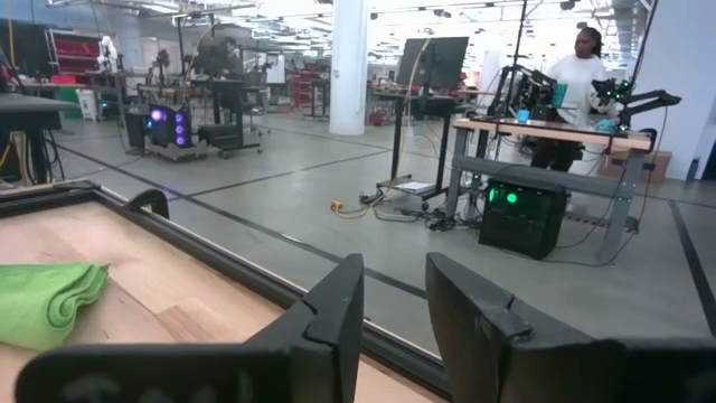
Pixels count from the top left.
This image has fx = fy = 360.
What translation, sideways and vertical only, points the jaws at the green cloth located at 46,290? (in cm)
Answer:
Left by 31.8 cm, down by 14.9 cm.
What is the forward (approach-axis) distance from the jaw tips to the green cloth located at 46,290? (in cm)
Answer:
20.4 cm.
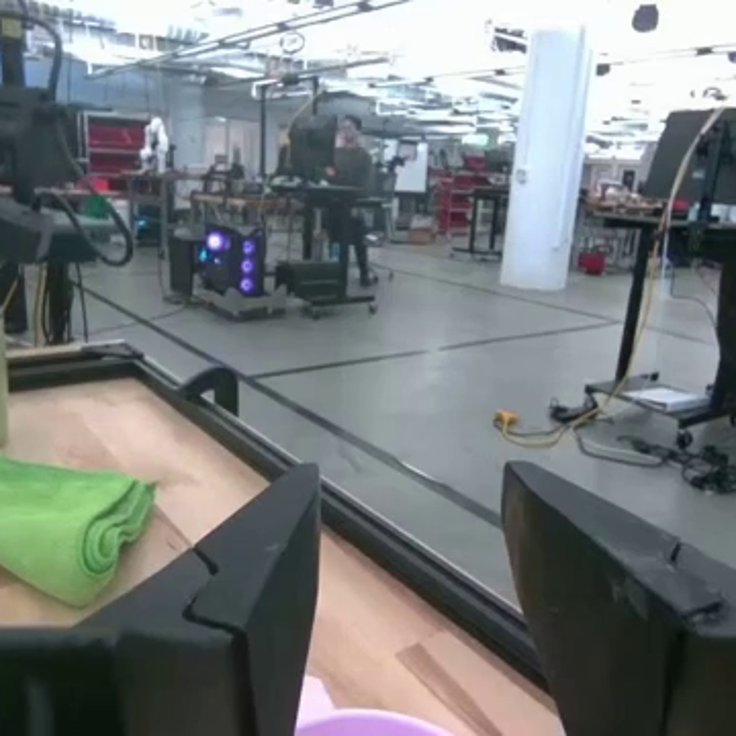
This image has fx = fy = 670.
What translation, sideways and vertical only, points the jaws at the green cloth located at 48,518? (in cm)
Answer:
Left by 20.3 cm, down by 18.1 cm.
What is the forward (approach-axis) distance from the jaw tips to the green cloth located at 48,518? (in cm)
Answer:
26.6 cm.
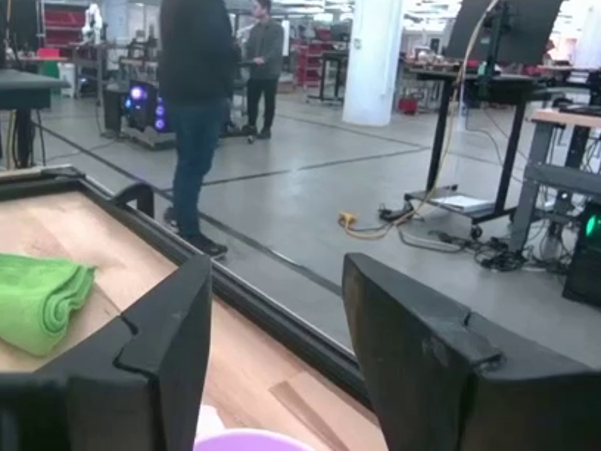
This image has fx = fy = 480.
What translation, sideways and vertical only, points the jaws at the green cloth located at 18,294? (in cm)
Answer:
Left by 19.9 cm, down by 18.0 cm.
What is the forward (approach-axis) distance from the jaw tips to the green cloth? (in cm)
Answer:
26.5 cm.
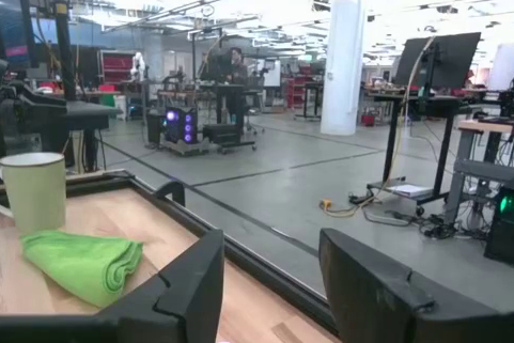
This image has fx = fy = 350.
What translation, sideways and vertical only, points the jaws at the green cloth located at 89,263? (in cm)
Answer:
Left by 19.2 cm, down by 18.6 cm.
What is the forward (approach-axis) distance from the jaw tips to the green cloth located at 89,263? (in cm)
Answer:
26.1 cm.
